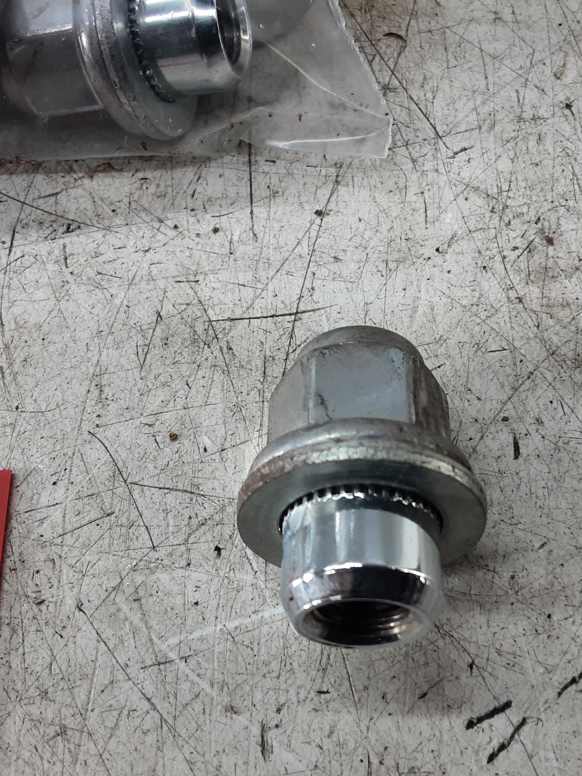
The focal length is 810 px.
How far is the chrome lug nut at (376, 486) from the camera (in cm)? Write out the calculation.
Endpoints: (362, 325), (362, 647)
Real size ≈ 4.1 cm
Apparent size = 647 − 325 = 322 px
Distance from the camera = focal length × real size ÷ apparent size = 810 × 4.1 ÷ 322 = 10.3 cm
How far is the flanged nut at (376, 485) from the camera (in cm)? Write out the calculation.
Endpoints: (362, 326), (362, 646)
Real size ≈ 4.1 cm
Apparent size = 646 − 326 = 320 px
Distance from the camera = focal length × real size ÷ apparent size = 810 × 4.1 ÷ 320 = 10.4 cm
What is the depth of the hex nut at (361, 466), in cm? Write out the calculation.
Endpoints: (361, 326), (361, 647)
Real size ≈ 4.1 cm
Apparent size = 647 − 326 = 321 px
Distance from the camera = focal length × real size ÷ apparent size = 810 × 4.1 ÷ 321 = 10.3 cm
